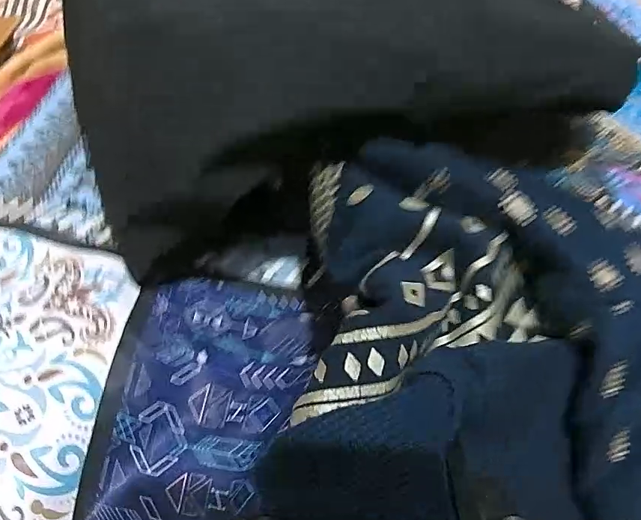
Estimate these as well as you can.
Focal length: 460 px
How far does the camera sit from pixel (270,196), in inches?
6.4
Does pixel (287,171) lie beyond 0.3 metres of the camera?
No
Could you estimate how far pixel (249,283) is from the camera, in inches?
7.7
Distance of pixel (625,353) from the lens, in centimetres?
12.2
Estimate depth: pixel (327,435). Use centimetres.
9.0
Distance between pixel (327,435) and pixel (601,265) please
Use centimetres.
10.9
